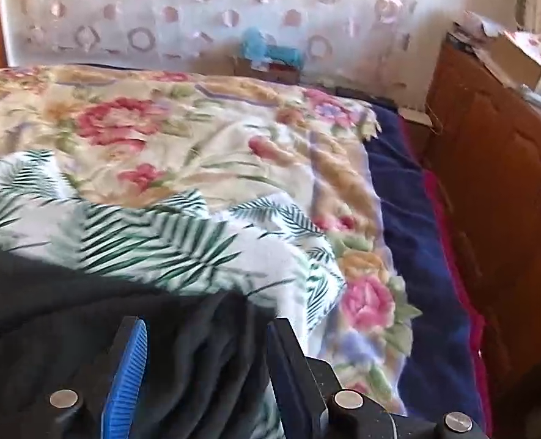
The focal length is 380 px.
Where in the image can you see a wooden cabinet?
[533, 208]

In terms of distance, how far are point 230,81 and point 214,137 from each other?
1.105 ft

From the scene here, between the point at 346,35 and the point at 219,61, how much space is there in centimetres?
63.3

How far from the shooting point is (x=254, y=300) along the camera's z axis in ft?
0.94

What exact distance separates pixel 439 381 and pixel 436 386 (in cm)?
1.1

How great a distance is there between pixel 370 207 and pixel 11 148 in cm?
84.8

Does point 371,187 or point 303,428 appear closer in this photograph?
point 303,428

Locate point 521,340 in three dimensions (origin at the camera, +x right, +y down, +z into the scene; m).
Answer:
(0.808, 0.354, 0.979)

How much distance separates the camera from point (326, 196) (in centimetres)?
83.4

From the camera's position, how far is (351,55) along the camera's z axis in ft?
5.58

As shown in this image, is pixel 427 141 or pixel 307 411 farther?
pixel 427 141

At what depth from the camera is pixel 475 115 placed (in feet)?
4.56

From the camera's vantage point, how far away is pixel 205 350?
0.705ft

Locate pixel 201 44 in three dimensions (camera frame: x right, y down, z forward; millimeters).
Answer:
(-308, -856, 1718)

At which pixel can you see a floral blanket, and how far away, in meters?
(184, 135), 0.923 meters

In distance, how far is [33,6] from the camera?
152.7 centimetres

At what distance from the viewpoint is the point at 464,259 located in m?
1.40

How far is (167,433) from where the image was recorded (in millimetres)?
171

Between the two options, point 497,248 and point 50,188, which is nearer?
point 50,188
